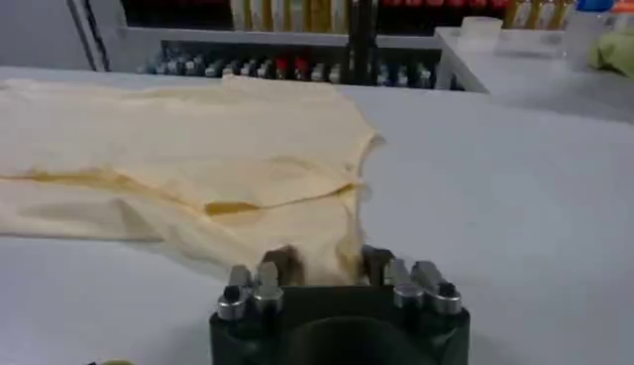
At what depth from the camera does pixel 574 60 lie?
0.68m

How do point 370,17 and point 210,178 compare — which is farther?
point 370,17

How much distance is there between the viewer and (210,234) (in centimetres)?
24.1

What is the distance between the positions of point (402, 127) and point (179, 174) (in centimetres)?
26.3

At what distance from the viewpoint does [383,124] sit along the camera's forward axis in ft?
1.36

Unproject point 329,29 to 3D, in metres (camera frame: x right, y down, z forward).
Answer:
(0.030, -0.573, 1.177)

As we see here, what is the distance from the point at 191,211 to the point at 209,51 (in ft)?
4.59

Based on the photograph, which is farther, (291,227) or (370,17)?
(370,17)

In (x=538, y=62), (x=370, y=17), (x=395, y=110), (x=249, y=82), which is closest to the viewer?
(x=395, y=110)

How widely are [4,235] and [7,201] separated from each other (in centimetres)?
4.5

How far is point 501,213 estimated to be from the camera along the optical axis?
0.905 ft

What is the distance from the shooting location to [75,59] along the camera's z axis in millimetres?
1961

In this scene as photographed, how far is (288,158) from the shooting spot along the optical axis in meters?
0.34

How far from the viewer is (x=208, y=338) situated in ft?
0.60

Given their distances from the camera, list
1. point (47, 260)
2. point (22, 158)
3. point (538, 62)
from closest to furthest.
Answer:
point (47, 260) < point (22, 158) < point (538, 62)

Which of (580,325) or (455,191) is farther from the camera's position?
(455,191)

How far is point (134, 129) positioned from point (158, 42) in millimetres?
1342

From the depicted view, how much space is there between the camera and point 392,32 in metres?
1.15

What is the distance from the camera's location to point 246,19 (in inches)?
46.66

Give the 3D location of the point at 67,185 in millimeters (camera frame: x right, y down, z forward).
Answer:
(-231, -3, 296)

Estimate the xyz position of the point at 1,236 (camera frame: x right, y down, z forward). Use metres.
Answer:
(-0.239, 0.036, 0.244)

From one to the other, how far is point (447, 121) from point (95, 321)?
1.353 feet

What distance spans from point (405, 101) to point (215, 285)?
37.9cm
